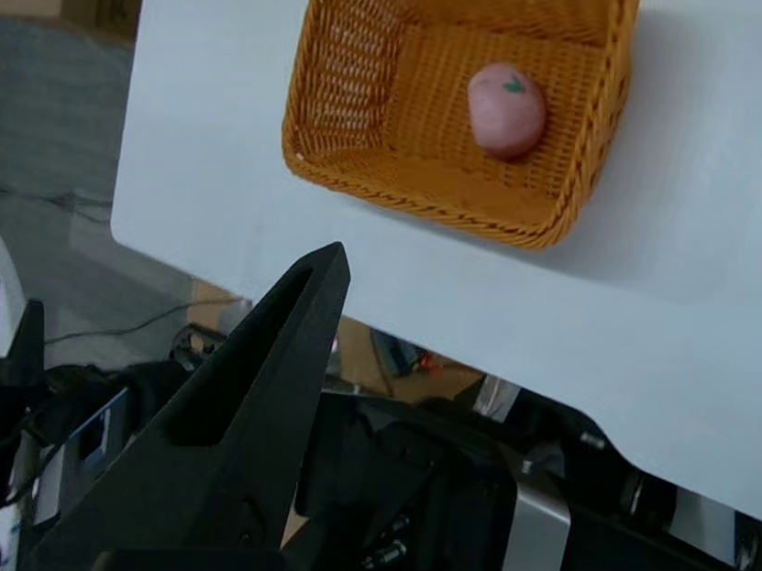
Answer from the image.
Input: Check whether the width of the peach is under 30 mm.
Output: no
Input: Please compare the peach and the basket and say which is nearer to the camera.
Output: the peach
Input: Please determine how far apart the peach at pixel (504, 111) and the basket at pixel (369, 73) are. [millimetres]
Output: approximately 134 mm
